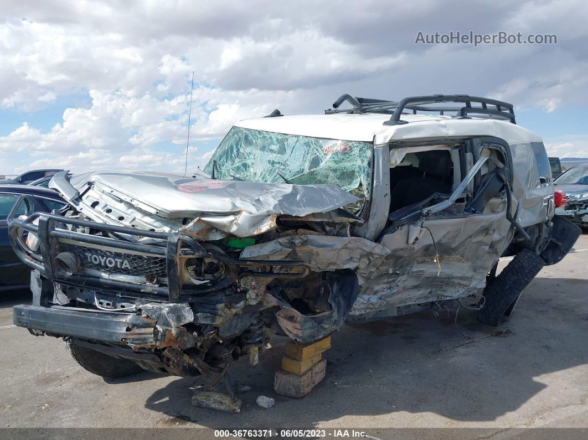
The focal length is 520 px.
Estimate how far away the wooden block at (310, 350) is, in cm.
399.6
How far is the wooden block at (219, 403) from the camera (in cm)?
371.7
